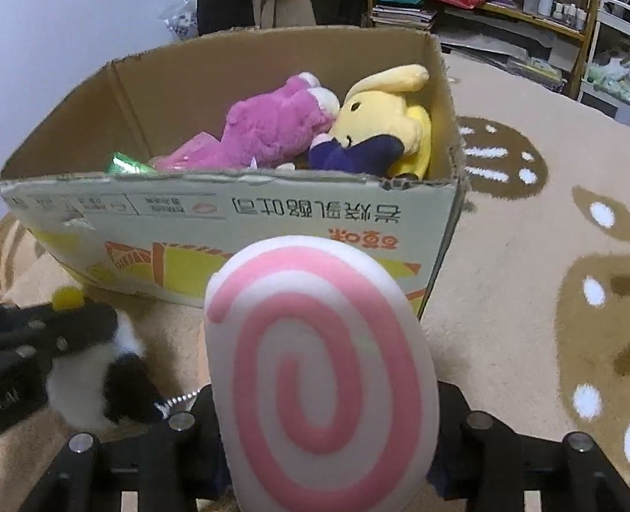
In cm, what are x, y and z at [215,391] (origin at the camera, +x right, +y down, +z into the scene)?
(-2.3, 3.1, 7.6)

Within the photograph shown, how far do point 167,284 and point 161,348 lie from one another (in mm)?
40

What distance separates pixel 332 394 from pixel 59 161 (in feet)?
0.80

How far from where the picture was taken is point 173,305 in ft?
0.69

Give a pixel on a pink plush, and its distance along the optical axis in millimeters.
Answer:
(274, 124), 183 millimeters

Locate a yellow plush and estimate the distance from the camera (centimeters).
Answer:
[383,124], 15.7 centimeters

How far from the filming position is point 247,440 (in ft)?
0.23

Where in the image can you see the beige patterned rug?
[618,313]

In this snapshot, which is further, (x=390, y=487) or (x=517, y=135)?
(x=517, y=135)

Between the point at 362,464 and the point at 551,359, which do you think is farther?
the point at 551,359

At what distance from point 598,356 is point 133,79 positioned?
1.269ft

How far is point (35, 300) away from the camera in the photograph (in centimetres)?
22.1

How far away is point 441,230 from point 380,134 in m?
0.06

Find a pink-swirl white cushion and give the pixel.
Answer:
[320, 387]

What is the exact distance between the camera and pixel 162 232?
0.14m

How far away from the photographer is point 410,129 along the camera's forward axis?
150mm

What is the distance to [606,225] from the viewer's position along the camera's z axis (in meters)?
0.21

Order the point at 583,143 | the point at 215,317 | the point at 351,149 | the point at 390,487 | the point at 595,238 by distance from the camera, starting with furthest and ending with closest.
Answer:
the point at 583,143
the point at 595,238
the point at 351,149
the point at 215,317
the point at 390,487

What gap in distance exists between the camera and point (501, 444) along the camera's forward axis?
0.06 meters

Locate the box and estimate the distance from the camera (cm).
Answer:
[229,215], 12.6 cm

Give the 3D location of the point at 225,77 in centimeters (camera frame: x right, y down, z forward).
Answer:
(-6.6, -12.9, 22.7)

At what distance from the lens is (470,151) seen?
275mm
